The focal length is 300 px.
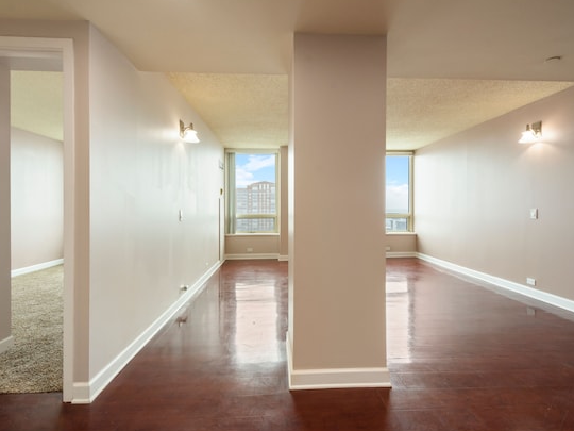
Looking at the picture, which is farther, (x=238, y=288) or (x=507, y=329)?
(x=238, y=288)

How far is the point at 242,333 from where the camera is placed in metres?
2.90

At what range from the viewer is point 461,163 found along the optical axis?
558 centimetres

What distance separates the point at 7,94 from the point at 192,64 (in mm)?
1548

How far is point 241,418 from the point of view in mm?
1748

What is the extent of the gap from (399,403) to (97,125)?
2.65 meters

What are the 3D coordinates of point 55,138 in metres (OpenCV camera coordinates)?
(-4.84, -1.61, 6.26)

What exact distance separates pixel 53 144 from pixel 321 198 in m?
6.82

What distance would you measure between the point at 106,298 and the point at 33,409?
0.72 meters

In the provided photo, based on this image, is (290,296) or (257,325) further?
(257,325)

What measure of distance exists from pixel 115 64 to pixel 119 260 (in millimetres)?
1449

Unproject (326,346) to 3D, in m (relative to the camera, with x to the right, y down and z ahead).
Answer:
(0.27, 0.89, 2.04)

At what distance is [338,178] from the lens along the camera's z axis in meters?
2.04

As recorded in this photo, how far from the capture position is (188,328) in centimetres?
304

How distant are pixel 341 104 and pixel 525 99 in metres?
3.47

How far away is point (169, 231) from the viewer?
3.26 metres

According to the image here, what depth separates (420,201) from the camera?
7312mm

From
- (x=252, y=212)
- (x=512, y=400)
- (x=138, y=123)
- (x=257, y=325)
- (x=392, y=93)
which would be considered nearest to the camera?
(x=512, y=400)

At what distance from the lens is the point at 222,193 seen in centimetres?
674

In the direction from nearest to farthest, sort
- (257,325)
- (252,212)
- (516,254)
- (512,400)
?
(512,400), (257,325), (516,254), (252,212)

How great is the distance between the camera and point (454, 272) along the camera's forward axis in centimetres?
564

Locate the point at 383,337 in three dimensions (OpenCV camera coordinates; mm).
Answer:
(664, 842, 2058)

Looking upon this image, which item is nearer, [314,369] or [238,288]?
[314,369]
